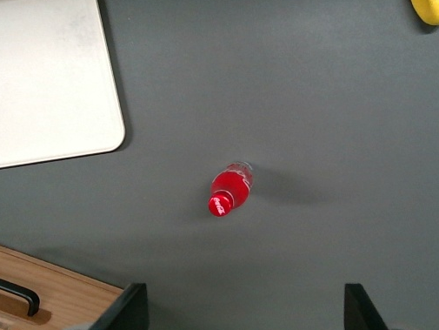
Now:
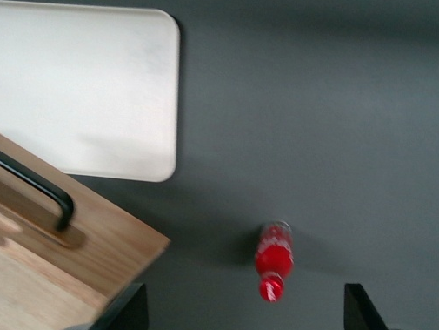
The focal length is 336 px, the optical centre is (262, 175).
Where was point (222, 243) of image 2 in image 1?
[189, 198]
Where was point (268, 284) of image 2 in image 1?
[215, 199]
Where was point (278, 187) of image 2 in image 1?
[229, 128]
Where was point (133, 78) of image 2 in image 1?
[65, 55]
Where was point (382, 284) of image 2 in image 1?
[355, 202]
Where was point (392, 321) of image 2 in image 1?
[376, 239]
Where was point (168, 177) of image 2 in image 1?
[120, 143]
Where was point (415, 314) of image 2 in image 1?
[396, 226]
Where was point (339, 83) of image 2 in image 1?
[261, 10]
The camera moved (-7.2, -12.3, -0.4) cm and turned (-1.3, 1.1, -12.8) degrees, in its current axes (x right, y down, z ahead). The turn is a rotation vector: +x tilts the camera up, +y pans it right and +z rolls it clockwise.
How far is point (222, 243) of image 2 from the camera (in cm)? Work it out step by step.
Match in image 1: (189, 198)
Lens distortion: small
Without the rotation = (189, 198) rotated by (1.3, -1.1, 12.8) degrees = (180, 173)
Parallax in y = 173 - 243 = -70 px
Pixels from centre = 173 - 175 = -2 px
Depth = (focal length · move down - pixels from centre · move ahead) / parallax = (336 · (-12.3) - (-2) · (-0.4)) / (-70) = (-4132.8 - 0.8) / (-70) = -4133.6 / (-70) = 59.1 cm
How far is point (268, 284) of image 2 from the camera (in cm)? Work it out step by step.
Match in image 1: (215, 199)
Lens distortion: small
Without the rotation = (215, 199) rotated by (1.3, -1.1, 12.8) degrees = (205, 180)
Parallax in y = 180 - 284 = -104 px
Pixels from centre = 180 - 175 = 5 px
Depth = (focal length · move down - pixels from centre · move ahead) / parallax = (336 · (-12.3) - 5 · (-0.4)) / (-104) = (-4132.8 - (-2)) / (-104) = -4130.8 / (-104) = 39.7 cm
